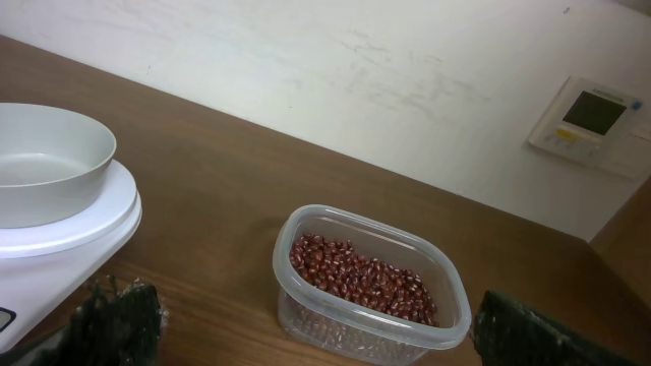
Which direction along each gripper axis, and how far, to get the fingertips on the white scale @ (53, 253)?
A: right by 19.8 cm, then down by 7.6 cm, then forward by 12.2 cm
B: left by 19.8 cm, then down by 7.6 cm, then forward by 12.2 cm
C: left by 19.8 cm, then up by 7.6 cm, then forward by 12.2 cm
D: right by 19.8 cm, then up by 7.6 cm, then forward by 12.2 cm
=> B
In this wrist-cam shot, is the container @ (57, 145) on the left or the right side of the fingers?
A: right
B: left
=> B
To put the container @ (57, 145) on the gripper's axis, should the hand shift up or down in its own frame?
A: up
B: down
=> B
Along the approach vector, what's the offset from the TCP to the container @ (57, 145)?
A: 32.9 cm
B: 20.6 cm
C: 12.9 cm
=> B
